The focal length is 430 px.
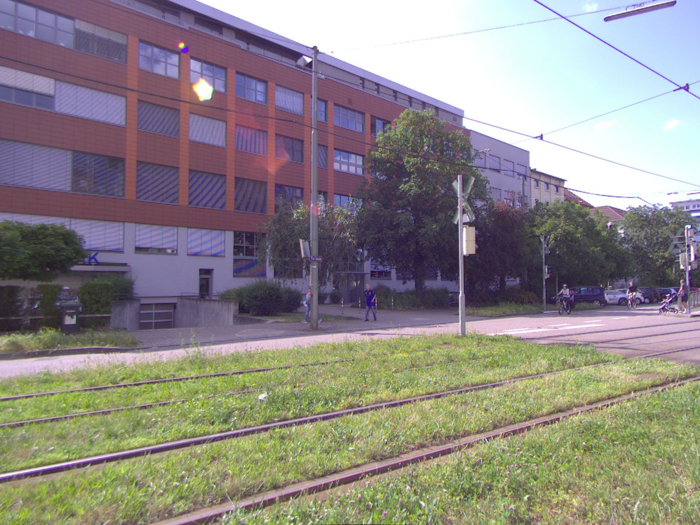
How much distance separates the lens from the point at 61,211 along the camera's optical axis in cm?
2796

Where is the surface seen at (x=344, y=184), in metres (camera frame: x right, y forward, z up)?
(-0.44, 42.04, 7.24)

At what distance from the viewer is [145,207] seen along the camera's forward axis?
102 ft

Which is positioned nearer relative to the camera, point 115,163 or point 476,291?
point 115,163

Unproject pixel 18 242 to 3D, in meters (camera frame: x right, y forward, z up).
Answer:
(-10.76, 14.36, 0.62)

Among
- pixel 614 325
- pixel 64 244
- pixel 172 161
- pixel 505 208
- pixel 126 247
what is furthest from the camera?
pixel 505 208

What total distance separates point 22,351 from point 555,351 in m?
12.5

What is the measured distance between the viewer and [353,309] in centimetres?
2582

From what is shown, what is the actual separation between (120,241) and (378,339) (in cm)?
2547

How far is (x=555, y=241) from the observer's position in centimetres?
3092

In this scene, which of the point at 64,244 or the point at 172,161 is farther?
the point at 172,161

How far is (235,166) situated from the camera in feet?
116

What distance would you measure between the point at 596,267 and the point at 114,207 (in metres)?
44.8

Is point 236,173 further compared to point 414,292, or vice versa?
point 236,173

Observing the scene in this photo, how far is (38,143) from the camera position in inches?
1085

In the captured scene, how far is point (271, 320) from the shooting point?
1853 cm

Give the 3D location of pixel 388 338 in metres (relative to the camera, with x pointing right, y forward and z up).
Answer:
(0.98, 10.85, -1.85)

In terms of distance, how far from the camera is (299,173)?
38932 mm

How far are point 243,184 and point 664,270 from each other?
66290mm

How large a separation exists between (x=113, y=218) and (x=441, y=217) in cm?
2210

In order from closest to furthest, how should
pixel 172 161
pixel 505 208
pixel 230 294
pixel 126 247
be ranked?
pixel 230 294
pixel 126 247
pixel 172 161
pixel 505 208

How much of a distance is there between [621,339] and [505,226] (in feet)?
80.5

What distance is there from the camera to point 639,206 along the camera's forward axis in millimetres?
62247
